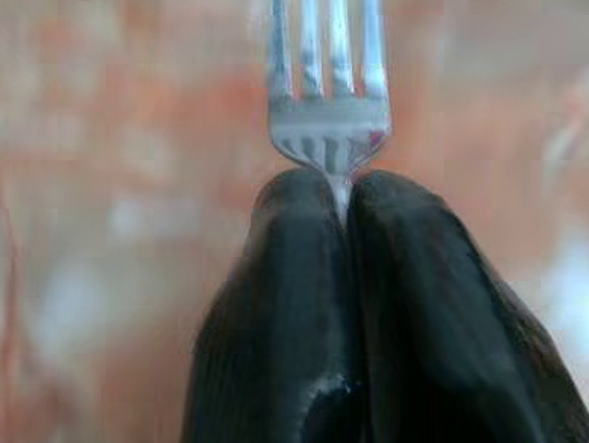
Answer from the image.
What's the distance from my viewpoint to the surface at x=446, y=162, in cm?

Maybe 18.6 centimeters.

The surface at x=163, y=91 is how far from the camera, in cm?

21.0 centimeters, roughly.

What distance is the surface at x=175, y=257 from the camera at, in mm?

It's about 155 millimeters away.

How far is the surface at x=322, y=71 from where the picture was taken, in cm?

12.8 centimeters.

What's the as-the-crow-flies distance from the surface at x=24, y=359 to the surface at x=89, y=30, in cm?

Best guess: 15.3 centimeters.

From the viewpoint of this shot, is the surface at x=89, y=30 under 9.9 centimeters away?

no

